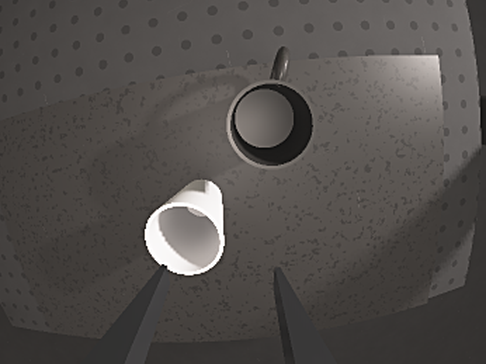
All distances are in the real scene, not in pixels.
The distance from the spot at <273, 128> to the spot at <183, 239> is 15.6 cm.
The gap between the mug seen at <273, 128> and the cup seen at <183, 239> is 5.1 cm.
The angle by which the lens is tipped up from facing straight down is 15°.
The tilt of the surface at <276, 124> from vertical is 90°.
